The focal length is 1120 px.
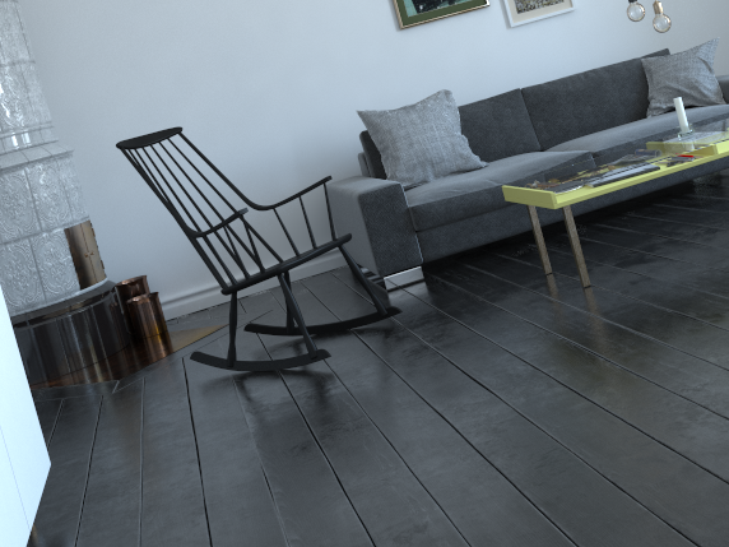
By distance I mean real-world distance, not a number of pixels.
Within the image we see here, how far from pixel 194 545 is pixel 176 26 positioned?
152 inches

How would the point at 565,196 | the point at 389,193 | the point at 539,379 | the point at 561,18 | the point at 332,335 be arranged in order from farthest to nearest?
1. the point at 561,18
2. the point at 389,193
3. the point at 332,335
4. the point at 565,196
5. the point at 539,379

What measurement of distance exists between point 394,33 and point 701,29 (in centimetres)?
195

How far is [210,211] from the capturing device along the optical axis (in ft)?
20.6

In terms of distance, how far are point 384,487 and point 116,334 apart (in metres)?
3.16

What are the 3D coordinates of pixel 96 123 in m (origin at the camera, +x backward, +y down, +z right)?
(-6.11, -0.82, -1.45)

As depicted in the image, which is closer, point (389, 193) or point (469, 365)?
point (469, 365)

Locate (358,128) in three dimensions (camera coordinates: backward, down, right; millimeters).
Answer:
(-6377, -826, -34)

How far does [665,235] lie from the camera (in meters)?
4.82

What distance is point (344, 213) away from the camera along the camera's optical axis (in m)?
5.78

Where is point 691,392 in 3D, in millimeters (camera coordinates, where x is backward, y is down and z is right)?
(-2906, 301, 837)

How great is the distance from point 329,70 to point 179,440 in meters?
3.00

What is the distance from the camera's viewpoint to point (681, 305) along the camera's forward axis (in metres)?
3.69

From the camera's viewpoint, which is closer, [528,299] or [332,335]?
[528,299]

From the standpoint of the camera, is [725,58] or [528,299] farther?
[725,58]

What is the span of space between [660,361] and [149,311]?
332cm

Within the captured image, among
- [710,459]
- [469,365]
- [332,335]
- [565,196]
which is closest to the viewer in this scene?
[710,459]

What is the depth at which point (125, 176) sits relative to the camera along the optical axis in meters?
6.17

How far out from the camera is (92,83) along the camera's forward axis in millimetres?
6081

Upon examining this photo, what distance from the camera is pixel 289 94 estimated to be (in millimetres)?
6282

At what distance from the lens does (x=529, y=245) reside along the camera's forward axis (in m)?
5.49

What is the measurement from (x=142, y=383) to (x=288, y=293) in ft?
3.12

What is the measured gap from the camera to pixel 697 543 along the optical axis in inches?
84.3
